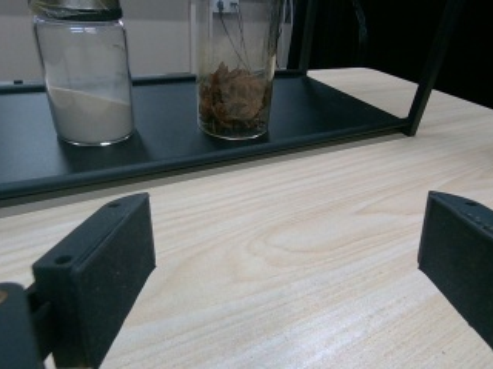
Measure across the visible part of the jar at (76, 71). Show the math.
Real size ≈ 5.4 cm
Edge pixels: (45, 77), (127, 62)
Size in the image = √((127 − 45)² + (77 − 62)²) = 83 px
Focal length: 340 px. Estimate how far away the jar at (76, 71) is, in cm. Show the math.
Depth = focal length × real size / size in the image = 340 × 5.4 / 83 = 22.1 cm
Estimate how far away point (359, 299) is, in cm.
16.2
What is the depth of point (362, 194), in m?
0.244
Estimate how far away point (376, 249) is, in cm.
19.4
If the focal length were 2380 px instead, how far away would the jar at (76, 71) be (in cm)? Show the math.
Depth = focal length × real size / size in the image = 2380 × 5.4 / 83 = 154.8 cm
